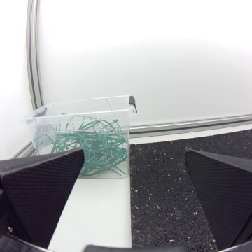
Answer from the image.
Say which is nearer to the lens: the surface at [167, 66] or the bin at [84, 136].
the bin at [84, 136]
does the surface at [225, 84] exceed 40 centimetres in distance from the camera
yes
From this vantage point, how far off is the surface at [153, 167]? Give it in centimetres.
~38.8 centimetres
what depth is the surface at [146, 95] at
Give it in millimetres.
~601 millimetres
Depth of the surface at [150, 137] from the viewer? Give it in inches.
~23.4 inches
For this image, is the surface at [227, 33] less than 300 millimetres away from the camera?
no
